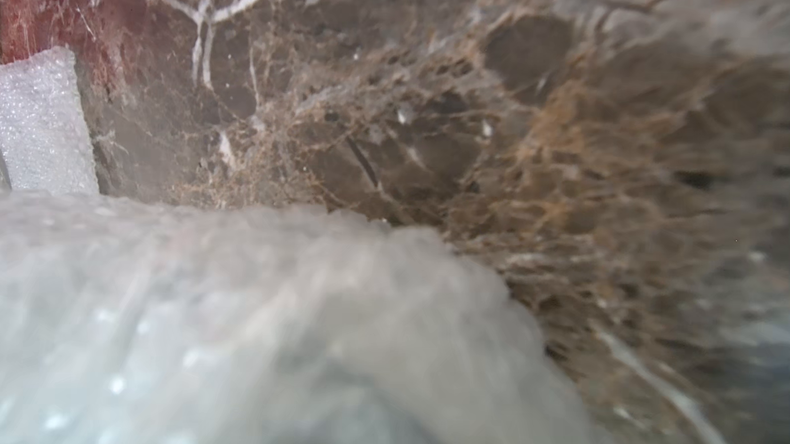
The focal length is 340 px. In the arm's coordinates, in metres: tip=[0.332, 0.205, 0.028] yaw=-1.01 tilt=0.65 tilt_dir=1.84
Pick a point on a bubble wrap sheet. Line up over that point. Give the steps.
Bubble wrap sheet: pixel (30, 90)
Spot straight below the gripper: (390, 329)
Offset right in the image ≈ -0.316 m
Offset up in the image ≈ 0.058 m
Image right, in the arm's axes = (cos(yaw), sin(yaw)) = (cos(-1.01), sin(-1.01)) = (0.532, -0.847)
Image up, in the arm's axes = (-sin(yaw), cos(yaw)) = (0.847, 0.532)
Move = offset right × image right + offset up × image up = -0.316 × (0.532, -0.847) + 0.058 × (0.847, 0.532) = (-0.119, 0.299) m
Goal = tip + move = (0.332, 0.205) + (-0.119, 0.299) = (0.213, 0.504) m
Distance to move = √((-0.119)² + 0.299²) = 0.322 m
Lined up before the move (within 0.02 m)? 0.322 ≥ 0.02, so no
